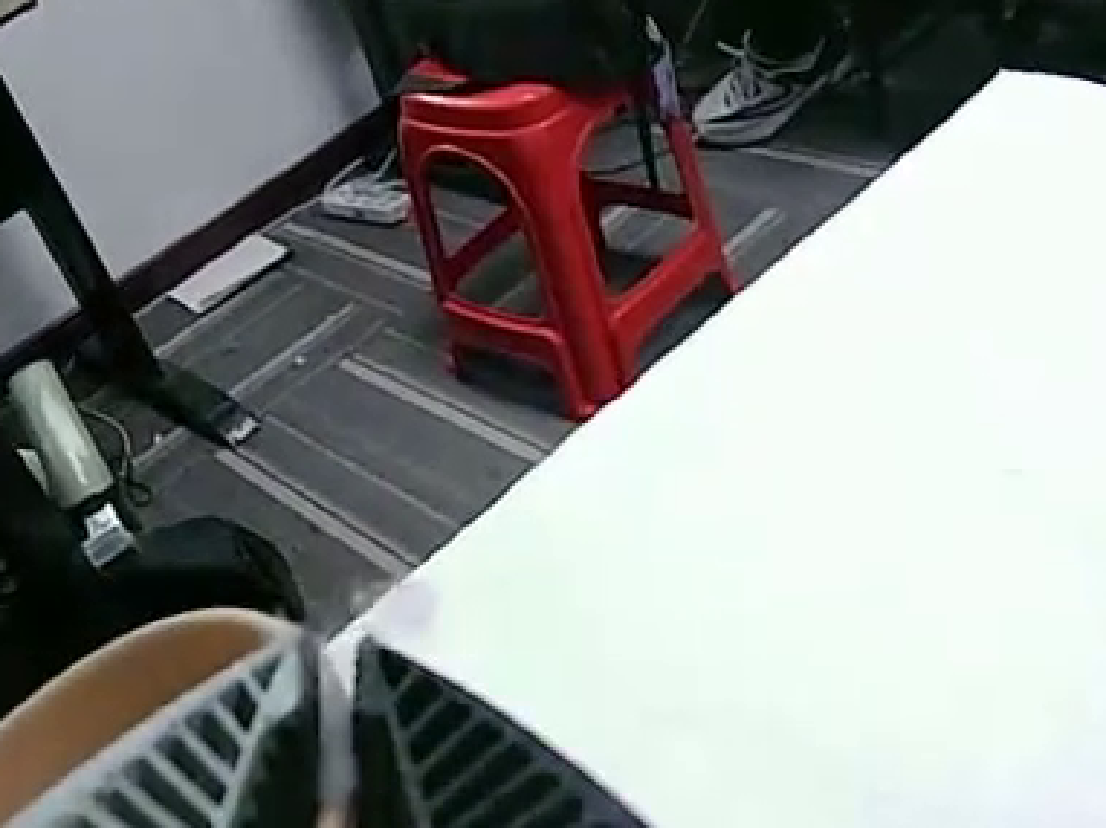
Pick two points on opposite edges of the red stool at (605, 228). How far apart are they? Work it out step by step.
True size ≈ 41.7 cm
Edges: (432, 271), (707, 203)
Size in pixels = √((707 - 432)² + (271 - 203)²) = 283 px
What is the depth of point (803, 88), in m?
2.284
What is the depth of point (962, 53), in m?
2.253
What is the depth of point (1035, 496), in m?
0.447
